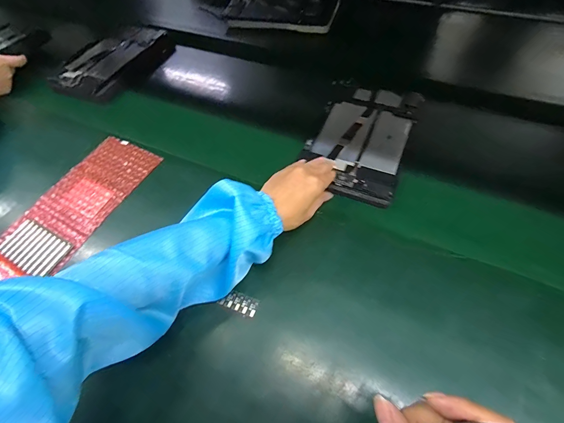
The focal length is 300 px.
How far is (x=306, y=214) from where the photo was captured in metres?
0.389

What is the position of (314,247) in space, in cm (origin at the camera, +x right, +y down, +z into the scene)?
(4.2, 4.7, 39.9)

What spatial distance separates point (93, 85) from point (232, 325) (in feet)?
1.789

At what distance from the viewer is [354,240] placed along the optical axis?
0.402 meters

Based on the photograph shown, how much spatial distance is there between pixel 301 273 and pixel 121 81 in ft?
1.784

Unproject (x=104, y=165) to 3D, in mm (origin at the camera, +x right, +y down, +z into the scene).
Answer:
(-291, -75, 499)

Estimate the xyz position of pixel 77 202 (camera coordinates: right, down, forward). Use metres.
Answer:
(-0.311, -0.013, 0.462)

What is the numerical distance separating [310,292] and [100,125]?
0.517m

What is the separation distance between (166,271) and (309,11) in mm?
694

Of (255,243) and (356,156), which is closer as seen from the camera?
(255,243)

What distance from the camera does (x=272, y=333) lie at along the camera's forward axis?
35.2 centimetres

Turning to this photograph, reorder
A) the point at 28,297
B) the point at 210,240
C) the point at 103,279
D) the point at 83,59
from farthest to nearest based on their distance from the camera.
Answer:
the point at 83,59, the point at 210,240, the point at 103,279, the point at 28,297

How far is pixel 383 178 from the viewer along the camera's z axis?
0.439 metres

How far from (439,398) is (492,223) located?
0.942 ft

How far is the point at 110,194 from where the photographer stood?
466 mm

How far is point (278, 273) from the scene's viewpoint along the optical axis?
1.263 ft

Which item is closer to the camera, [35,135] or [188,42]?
[35,135]

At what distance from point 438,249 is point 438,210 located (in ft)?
0.184

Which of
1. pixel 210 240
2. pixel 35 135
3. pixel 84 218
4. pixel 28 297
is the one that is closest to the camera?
pixel 28 297

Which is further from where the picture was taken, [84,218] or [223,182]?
[84,218]

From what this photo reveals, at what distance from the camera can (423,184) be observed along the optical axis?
0.424 metres

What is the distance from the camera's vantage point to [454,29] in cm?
85.9

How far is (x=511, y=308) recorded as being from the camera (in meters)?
0.345
